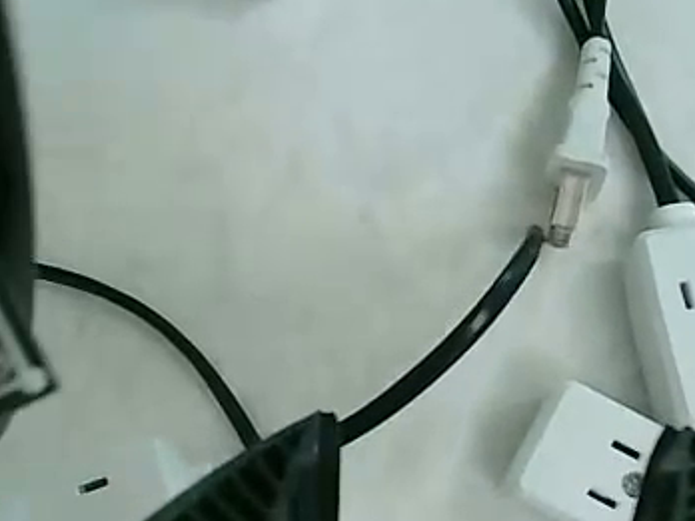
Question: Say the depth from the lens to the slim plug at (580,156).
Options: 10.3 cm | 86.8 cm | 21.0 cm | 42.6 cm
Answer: 21.0 cm

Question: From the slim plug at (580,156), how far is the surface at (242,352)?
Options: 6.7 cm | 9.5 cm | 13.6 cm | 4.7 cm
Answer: 9.5 cm

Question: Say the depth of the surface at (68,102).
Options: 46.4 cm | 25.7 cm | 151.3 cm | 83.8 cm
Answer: 25.7 cm

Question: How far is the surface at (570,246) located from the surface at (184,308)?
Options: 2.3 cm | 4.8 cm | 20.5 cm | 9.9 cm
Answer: 9.9 cm

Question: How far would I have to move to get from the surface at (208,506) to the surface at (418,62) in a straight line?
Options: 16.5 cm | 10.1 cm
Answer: 16.5 cm

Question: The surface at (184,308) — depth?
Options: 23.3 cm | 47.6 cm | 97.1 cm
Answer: 23.3 cm

